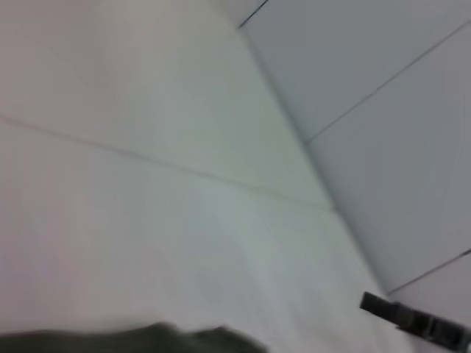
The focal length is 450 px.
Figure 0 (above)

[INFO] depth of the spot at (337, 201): 39 in
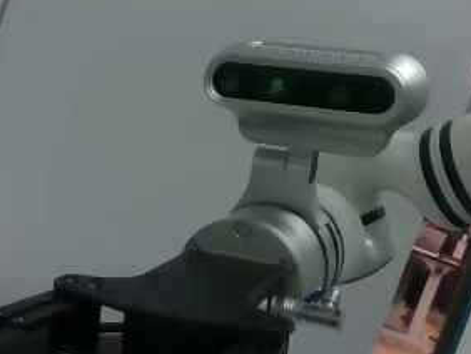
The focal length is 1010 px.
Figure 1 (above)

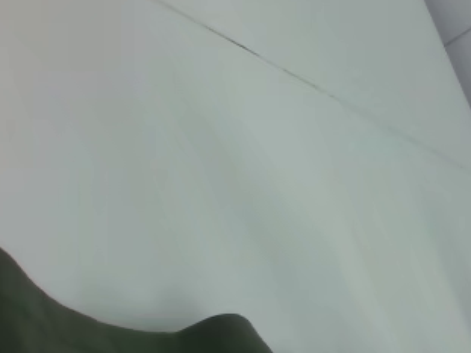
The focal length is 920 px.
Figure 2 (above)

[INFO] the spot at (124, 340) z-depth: 12 in
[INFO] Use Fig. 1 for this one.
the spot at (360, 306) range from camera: 33 in
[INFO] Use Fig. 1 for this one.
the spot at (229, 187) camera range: 33 in
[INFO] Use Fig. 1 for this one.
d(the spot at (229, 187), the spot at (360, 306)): 6 in
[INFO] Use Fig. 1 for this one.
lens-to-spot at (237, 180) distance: 33 in
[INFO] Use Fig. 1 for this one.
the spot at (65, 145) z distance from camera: 33 in
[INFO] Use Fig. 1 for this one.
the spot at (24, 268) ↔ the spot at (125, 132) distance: 6 in
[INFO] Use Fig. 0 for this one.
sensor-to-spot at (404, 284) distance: 35 in
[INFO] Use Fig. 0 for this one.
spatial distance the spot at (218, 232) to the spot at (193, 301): 5 in
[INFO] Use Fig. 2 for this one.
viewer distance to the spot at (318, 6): 28 in
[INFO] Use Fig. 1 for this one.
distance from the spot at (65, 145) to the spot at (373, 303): 11 in
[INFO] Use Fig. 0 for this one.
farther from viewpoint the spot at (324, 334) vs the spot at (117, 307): The spot at (324, 334)
